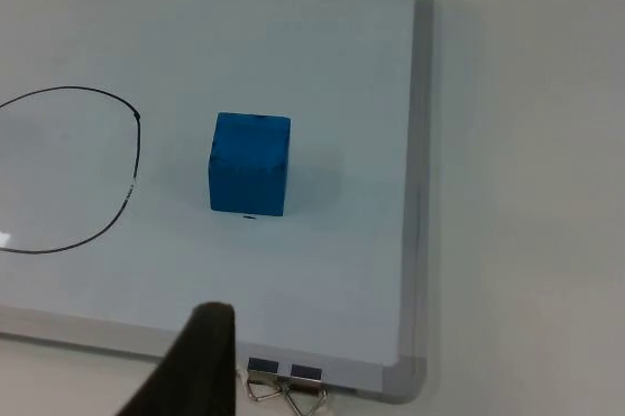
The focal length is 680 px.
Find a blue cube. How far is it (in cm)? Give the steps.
Location: (249, 162)
Edge pixels: (244, 213), (252, 115)
Apparent span = √((252 - 244)² + (213 - 115)²) = 98 px
True span ≈ 6.7 cm
Depth = focal length · true span / apparent span = 680 · 6.7 / 98 = 46.5 cm
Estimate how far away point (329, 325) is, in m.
0.415
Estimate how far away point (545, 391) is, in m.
0.392
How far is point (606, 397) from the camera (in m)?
0.390
